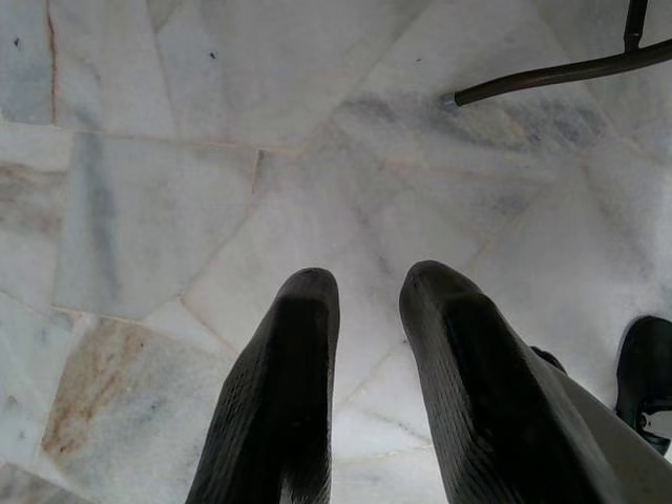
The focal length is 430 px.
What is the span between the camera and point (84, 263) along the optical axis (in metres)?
0.765

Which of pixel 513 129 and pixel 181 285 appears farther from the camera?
pixel 181 285

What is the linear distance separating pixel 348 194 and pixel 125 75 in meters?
0.469

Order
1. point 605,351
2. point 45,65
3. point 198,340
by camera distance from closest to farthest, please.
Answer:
point 605,351 → point 198,340 → point 45,65

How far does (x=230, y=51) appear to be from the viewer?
72.3 centimetres

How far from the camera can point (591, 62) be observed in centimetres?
50.8

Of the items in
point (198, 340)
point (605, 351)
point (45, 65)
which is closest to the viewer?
point (605, 351)

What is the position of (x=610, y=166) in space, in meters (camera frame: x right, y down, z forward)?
(0.397, -0.125, 0.624)

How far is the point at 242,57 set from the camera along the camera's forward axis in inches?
28.27

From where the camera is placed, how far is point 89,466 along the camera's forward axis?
29.78 inches

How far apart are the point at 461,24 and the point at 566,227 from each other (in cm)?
35.1

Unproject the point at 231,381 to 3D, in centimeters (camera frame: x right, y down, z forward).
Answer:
(-1.7, 2.0, 6.7)

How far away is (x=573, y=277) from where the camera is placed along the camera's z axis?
2.054ft

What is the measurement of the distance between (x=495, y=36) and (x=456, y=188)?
241 millimetres

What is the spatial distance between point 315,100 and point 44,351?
66.3cm

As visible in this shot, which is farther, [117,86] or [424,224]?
[117,86]

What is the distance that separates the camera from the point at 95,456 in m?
0.754

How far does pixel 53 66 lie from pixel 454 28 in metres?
0.736

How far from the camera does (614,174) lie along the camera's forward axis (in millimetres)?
623

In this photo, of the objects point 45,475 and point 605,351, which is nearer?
point 605,351

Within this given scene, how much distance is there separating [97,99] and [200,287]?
1.326 feet

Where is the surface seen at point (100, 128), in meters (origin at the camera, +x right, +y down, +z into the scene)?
(-0.438, -0.224, 0.775)

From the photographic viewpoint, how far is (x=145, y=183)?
74.7cm
